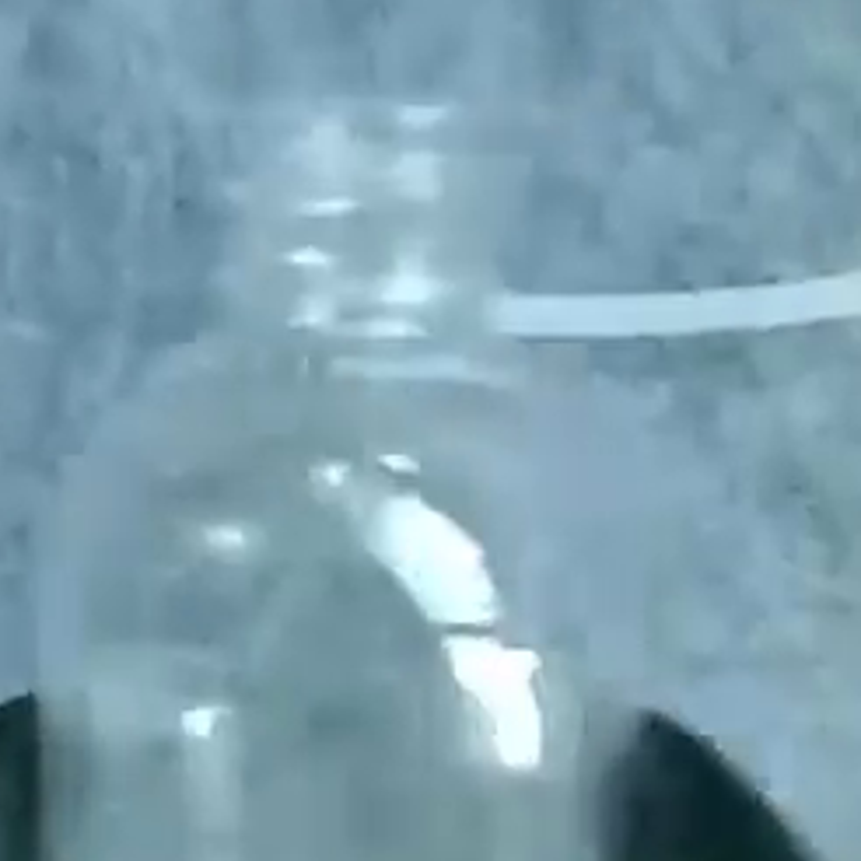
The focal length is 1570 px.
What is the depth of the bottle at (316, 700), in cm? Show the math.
Real size ≈ 4.2 cm
Opposite edges: (39, 697), (578, 704)
Size in pixels = √((578 − 39)² + (704 − 697)²) = 539 px
Distance = focal length × real size / size in pixels = 1570 × 4.2 / 539 = 12.2 cm
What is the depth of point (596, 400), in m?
0.125
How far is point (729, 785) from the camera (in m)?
0.112
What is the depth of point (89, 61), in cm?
12.1
